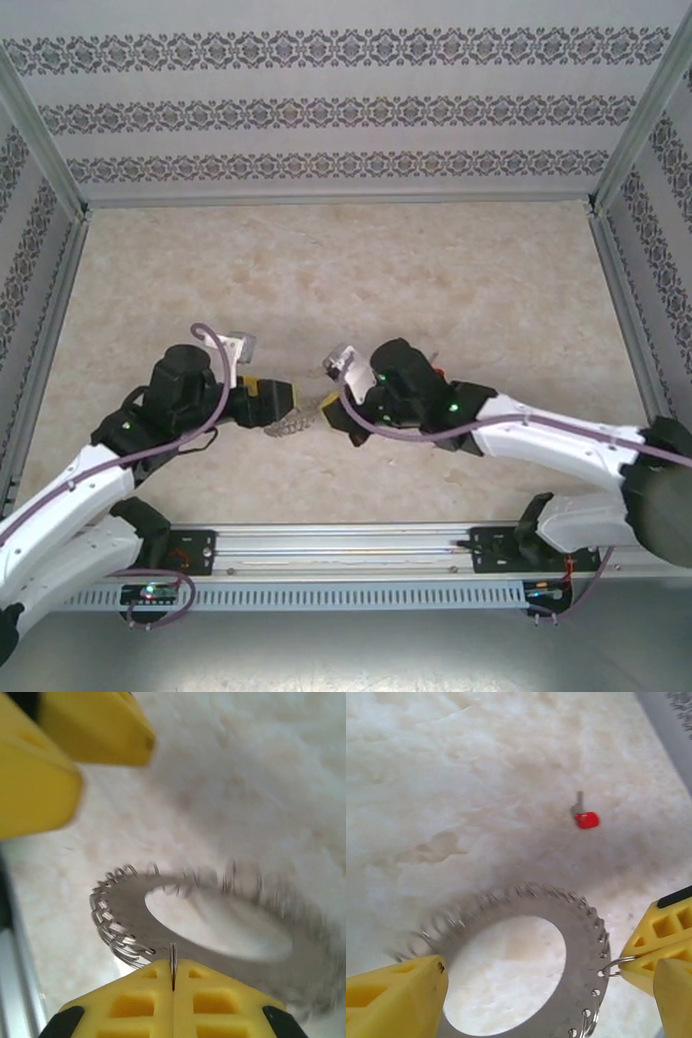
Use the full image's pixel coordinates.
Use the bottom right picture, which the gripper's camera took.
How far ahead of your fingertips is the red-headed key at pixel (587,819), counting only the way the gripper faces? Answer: About 11.9 in
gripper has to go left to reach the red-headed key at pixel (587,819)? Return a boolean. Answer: False
